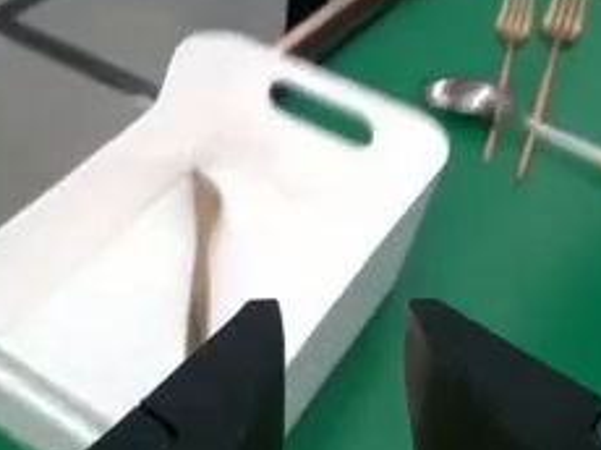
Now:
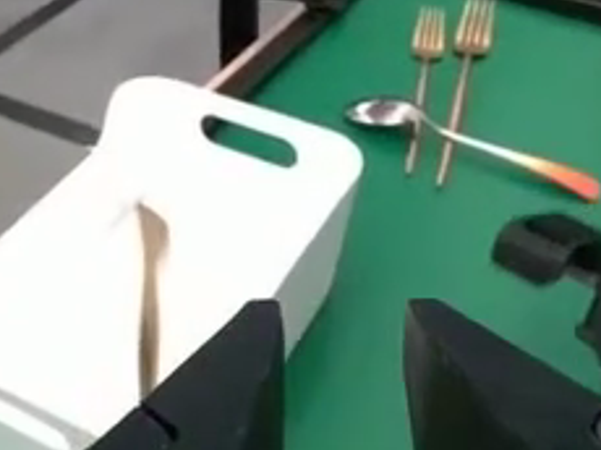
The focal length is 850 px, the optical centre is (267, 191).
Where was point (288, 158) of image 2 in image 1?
[364, 135]
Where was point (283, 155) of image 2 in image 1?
[358, 131]
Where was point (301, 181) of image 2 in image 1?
[378, 163]
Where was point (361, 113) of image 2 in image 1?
[438, 92]
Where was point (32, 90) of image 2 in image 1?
[87, 35]
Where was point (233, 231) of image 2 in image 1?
[293, 210]
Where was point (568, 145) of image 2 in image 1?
out of view
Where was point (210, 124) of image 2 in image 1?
[278, 89]
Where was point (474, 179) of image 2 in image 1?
[558, 176]
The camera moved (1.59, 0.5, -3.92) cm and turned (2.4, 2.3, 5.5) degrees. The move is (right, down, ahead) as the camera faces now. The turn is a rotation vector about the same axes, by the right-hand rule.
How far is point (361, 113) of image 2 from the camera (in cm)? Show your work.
In image 1: (438, 92)
Lens distortion: small
Corrected for the turn = (438, 92) rotated by (-2.4, -2.3, -5.5) degrees = (394, 114)
Shift in x = 394 - 361 = 33 px
Pixels from centre = 394 - 267 = 127 px
Depth = (focal length * move right - pixels from centre * move ahead) / shift = (850 * 1.59 - 127 * (-3.92)) / 33 = (1351.5 - (-497.84)) / 33 = 1849.34 / 33 = 56.0 cm
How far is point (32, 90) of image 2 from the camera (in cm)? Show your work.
In image 1: (87, 35)
Lens distortion: small
Corrected for the turn = (87, 35) rotated by (-2.4, -2.3, -5.5) degrees = (40, 90)
Shift in x = 40 - 32 = 8 px, too small to triangulate
Depth: about 213.3 cm
